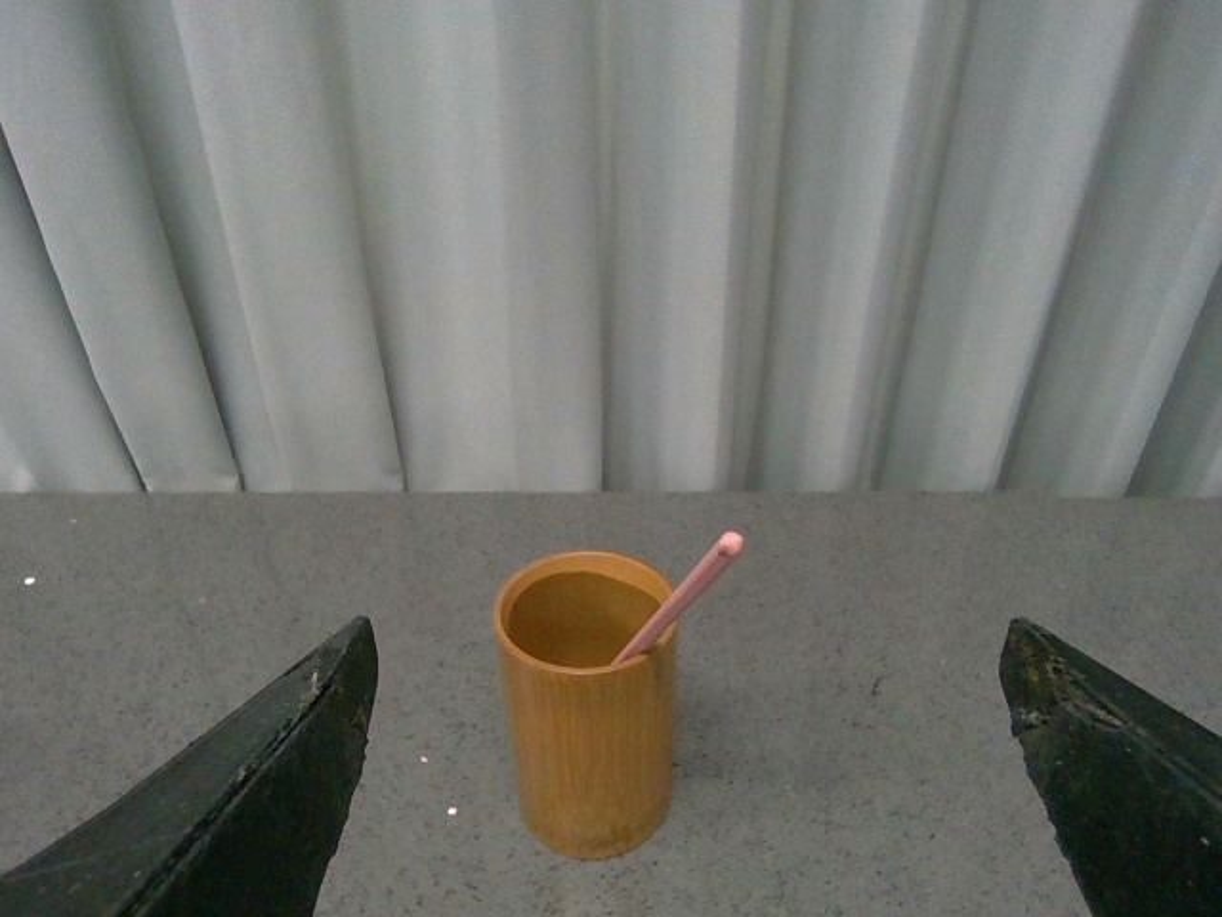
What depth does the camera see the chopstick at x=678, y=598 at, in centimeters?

Around 27.5 cm.

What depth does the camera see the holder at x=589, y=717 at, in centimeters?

Around 32.1 cm.

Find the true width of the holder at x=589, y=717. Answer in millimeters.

I'd say 75 mm.

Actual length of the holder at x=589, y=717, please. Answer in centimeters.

It measures roughly 14.9 cm.

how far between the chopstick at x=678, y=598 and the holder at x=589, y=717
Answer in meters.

Approximately 0.082 m.

